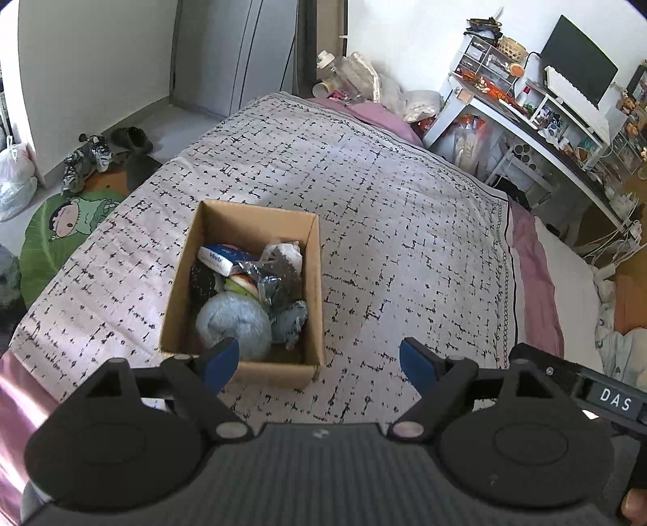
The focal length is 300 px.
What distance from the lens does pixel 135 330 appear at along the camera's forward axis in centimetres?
31.2

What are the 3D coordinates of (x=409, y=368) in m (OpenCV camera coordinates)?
(0.040, 0.044, 0.125)

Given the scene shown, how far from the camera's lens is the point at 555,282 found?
620mm

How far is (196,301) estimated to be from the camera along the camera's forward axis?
0.329 meters

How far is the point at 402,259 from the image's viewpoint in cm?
47.8

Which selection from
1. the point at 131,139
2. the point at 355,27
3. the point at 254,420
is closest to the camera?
the point at 254,420

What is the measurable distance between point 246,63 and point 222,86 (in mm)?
193

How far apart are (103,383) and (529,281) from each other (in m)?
0.725

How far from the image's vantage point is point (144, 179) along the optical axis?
3.296 feet

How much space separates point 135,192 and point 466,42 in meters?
1.110

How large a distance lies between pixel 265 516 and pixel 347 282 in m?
0.395

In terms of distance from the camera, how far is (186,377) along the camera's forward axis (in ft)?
0.264

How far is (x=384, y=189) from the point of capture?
59.8cm

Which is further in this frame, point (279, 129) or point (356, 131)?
point (356, 131)

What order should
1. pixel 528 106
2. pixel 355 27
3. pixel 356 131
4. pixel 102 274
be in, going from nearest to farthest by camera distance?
pixel 102 274
pixel 356 131
pixel 528 106
pixel 355 27

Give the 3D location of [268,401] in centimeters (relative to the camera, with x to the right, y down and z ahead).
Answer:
(-5.7, 14.5, 30.7)

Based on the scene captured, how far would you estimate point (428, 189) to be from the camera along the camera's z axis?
0.641m

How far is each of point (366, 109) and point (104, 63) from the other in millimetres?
1158

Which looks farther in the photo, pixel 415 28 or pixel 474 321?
pixel 415 28

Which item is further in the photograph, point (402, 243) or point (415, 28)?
point (415, 28)

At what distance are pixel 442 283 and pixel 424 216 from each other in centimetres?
15.0

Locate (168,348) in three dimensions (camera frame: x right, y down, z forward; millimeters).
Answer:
(-142, 74, 250)

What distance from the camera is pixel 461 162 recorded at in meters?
1.027
